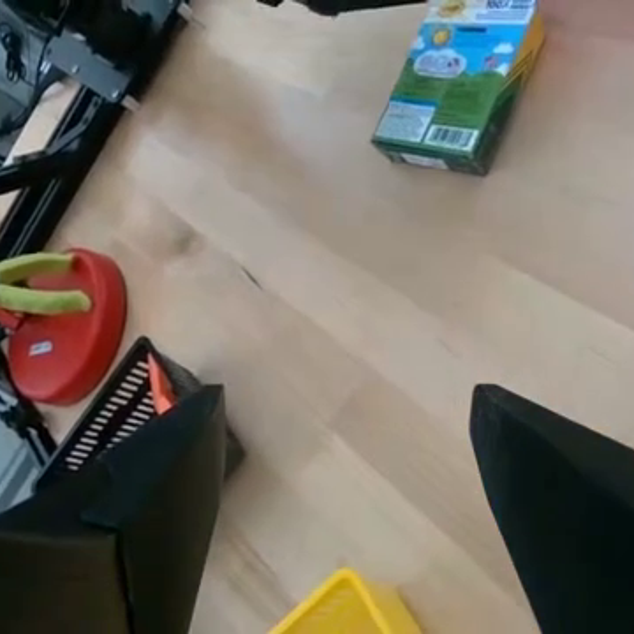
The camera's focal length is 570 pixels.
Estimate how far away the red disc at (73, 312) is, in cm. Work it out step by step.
True size ≈ 13.7 cm
Edge pixels: (44, 402), (93, 255)
Size in the image = √((93 - 44)² + (402 - 255)²) = 155 px
Distance from the camera = focal length · true size / size in the image = 570 · 13.7 / 155 = 50.4 cm
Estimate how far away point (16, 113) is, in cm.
255.4
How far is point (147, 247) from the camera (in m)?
0.515
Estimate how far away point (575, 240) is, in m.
0.306
